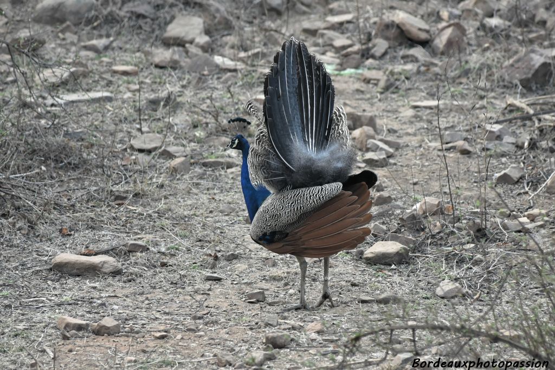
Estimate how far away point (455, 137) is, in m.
14.18
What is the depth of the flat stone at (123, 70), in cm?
1701.6
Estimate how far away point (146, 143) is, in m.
13.72
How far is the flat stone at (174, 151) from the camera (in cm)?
1358.6
